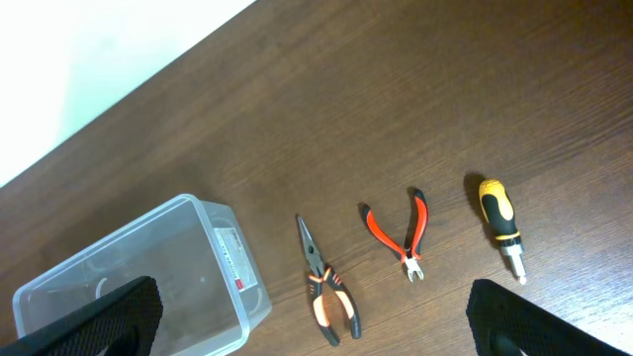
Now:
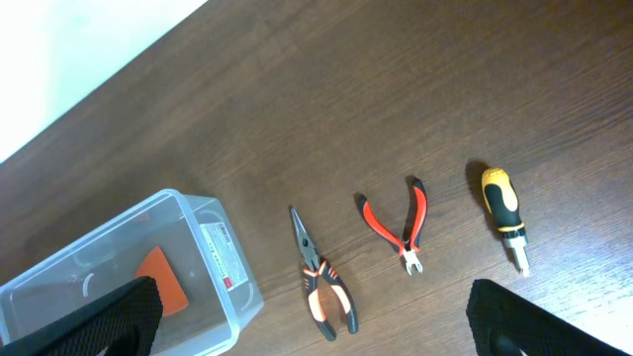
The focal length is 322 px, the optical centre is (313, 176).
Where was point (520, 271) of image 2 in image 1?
[517, 278]
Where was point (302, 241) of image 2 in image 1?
[307, 248]
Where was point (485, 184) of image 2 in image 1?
[482, 194]
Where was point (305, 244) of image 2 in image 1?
[310, 251]
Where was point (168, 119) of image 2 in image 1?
[183, 131]
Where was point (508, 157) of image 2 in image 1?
[504, 170]
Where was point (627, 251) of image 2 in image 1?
[619, 260]
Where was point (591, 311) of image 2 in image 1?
[587, 319]
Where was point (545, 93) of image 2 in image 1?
[537, 110]
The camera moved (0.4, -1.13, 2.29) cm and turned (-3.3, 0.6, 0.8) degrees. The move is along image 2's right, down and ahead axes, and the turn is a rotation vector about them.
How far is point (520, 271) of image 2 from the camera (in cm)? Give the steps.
Same point in image 1: (517, 278)
Lens distortion: small
Without the rotation = (517, 278) rotated by (3.3, -0.6, -0.8) degrees = (510, 255)
Disparity in y = 255 - 271 = -16 px
Pixels from centre = 255 - 176 = 79 px
Depth = (focal length * move down - pixels from centre * move ahead) / disparity = (322 * (-1.13) - 79 * 2.29) / (-16) = (-363.86 - 180.91) / (-16) = -544.77 / (-16) = 34.0 cm
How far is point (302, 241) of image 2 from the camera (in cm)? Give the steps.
Same point in image 1: (307, 248)
Lens distortion: small
Without the rotation = (307, 248) rotated by (3.3, -0.6, -0.8) degrees = (305, 229)
Disparity in y = 229 - 241 = -12 px
Pixels from centre = 229 - 176 = 53 px
Depth = (focal length * move down - pixels from centre * move ahead) / disparity = (322 * (-1.13) - 53 * 2.29) / (-12) = (-363.86 - 121.37) / (-12) = -485.23 / (-12) = 40.4 cm
